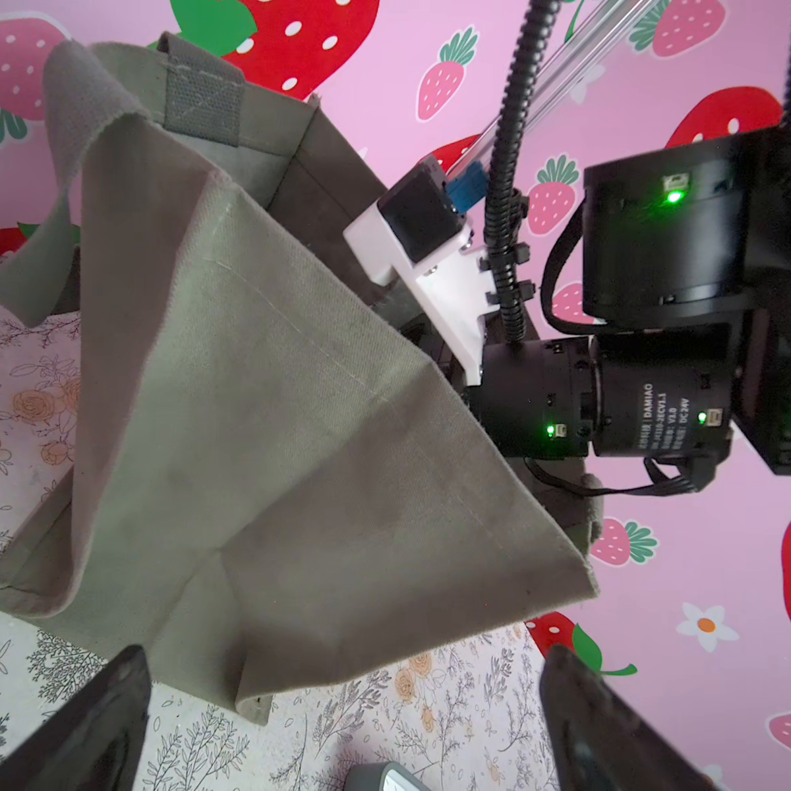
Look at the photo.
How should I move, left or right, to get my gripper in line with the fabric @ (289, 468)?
Hmm, left.
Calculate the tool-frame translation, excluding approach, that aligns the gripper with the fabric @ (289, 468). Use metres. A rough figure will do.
The gripper should go 0.03 m left and 0.03 m down.
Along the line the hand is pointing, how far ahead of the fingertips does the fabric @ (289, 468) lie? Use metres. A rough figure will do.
Still 0.11 m.
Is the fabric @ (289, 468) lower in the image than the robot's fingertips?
No.
